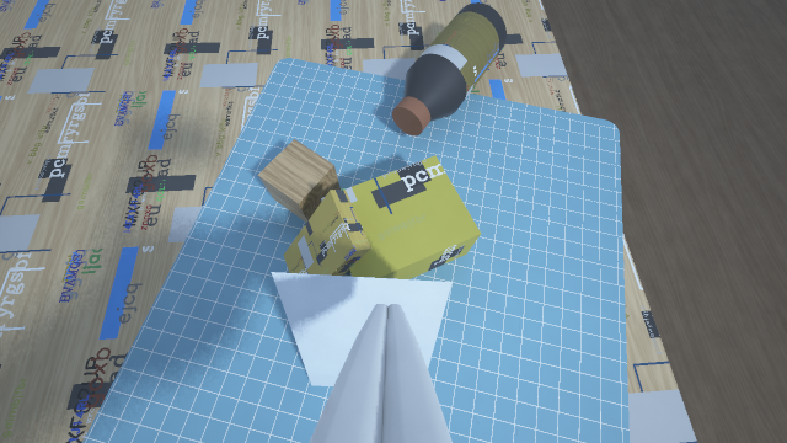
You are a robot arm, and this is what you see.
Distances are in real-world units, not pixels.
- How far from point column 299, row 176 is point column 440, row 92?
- 0.131 m
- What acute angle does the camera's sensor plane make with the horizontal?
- 23°
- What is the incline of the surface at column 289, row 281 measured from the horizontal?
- 68°
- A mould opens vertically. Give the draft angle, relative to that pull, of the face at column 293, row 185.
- 90°
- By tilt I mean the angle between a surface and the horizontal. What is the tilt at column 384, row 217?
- 0°
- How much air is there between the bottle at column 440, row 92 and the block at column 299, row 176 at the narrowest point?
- 0.072 m
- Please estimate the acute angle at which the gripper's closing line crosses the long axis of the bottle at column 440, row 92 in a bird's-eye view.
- 58°
